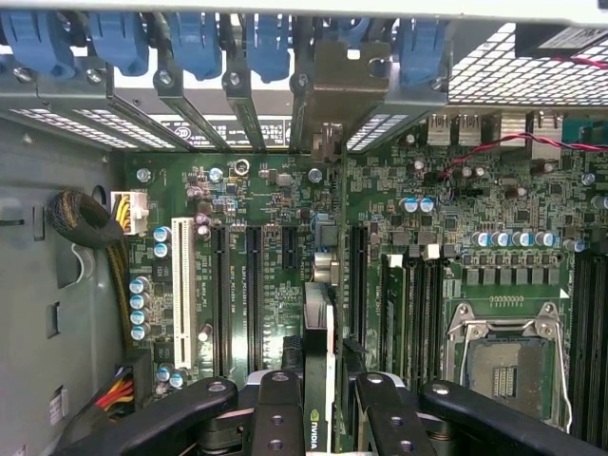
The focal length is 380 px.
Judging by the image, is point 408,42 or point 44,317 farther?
point 44,317

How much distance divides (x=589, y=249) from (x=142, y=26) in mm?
258

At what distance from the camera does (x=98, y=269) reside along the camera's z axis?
7.69 inches

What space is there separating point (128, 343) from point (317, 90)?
18.3 cm

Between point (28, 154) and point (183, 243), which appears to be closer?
point (28, 154)

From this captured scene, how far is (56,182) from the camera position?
0.160 meters

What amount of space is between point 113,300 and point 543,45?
221 mm

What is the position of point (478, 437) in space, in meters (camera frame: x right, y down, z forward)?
(0.041, 0.048, 0.086)

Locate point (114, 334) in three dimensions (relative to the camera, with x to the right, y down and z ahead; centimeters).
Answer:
(-10.7, 5.8, 21.1)

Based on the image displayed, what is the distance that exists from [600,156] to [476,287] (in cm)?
11.1

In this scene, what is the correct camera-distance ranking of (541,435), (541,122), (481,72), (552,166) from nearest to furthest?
1. (541,435)
2. (481,72)
3. (541,122)
4. (552,166)

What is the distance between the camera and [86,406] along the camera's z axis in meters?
0.173

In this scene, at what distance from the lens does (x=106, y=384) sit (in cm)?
18.8

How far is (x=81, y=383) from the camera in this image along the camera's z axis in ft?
0.585

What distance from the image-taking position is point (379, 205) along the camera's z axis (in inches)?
8.72

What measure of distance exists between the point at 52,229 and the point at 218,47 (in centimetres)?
11.3

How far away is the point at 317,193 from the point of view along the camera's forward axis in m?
0.219

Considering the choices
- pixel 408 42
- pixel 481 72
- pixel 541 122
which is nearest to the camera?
pixel 408 42

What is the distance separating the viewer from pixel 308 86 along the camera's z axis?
11.0cm

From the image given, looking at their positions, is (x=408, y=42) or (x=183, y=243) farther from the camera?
(x=183, y=243)

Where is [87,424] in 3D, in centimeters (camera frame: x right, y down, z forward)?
(-9.6, 8.6, 16.5)

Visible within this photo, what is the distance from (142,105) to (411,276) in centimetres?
16.8

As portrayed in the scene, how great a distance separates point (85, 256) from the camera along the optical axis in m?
0.176
